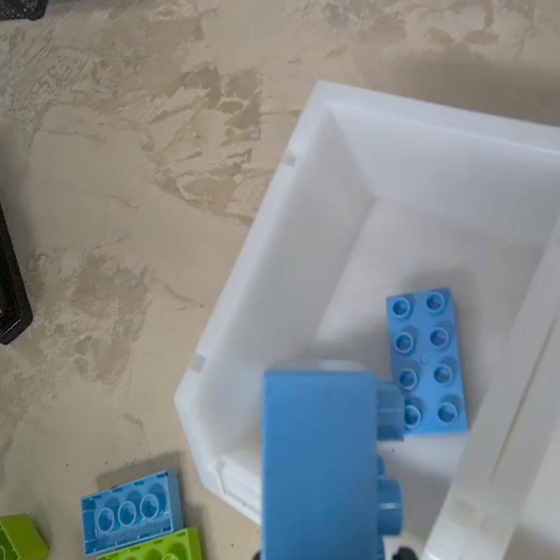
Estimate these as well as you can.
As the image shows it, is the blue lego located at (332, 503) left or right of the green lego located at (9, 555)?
right
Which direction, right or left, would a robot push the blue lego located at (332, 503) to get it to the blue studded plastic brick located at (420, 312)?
right
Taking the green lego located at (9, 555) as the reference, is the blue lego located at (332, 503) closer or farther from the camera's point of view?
closer
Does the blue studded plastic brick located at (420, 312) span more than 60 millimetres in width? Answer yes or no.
no
